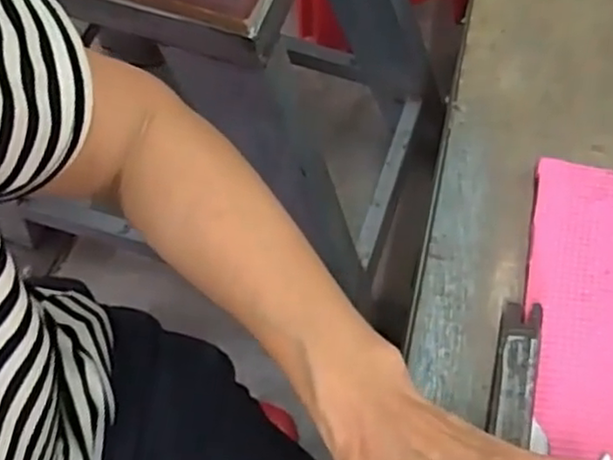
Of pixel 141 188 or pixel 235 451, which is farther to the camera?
pixel 235 451

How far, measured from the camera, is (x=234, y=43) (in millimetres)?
530

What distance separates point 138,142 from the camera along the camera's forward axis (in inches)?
13.59

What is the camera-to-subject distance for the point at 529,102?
409 millimetres

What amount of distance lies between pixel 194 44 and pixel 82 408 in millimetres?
287

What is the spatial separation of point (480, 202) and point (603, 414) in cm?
13.5

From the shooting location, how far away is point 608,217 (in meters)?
0.369

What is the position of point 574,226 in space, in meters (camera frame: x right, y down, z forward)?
(0.157, -0.002, 0.369)

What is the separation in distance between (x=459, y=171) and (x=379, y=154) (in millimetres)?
758

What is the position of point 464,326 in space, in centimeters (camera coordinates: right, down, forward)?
(9.0, 5.3, 36.8)

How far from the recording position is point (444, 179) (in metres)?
0.403

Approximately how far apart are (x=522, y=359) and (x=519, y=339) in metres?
0.011

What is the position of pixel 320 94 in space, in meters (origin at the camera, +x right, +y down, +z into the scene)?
(0.032, -0.262, 1.254)

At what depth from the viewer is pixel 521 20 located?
0.432m

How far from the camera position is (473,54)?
1.416 ft

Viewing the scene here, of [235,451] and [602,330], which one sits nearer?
[602,330]

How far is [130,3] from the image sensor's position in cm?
53.0

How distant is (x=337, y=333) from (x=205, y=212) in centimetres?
9.1

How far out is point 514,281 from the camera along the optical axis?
37.3cm

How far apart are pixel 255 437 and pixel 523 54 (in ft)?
1.172
